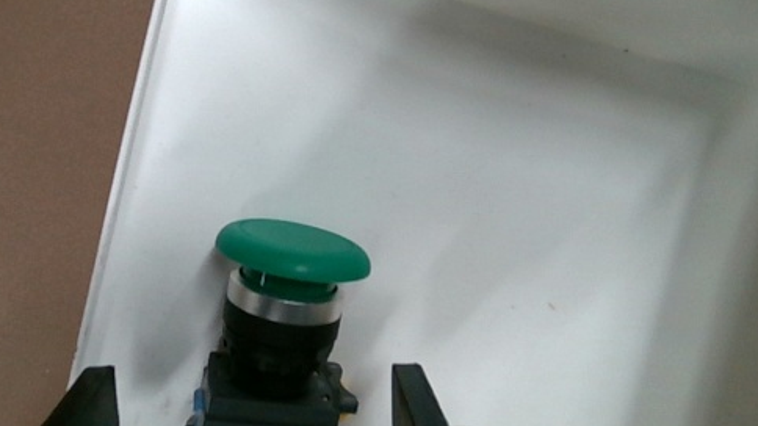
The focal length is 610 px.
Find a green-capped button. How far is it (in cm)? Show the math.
Position in the image: (292, 259)
Endpoints: (217, 243), (362, 277)
Size in pixels = sqrt((362 - 217)^2 + (277 - 243)^2) = 149 px
Actual size ≈ 3.9 cm
Distance = focal length * actual size / size in pixels = 610 * 3.9 / 149 = 16.0 cm
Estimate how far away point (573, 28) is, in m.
0.179
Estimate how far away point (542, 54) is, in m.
0.182
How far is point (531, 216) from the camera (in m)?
0.186
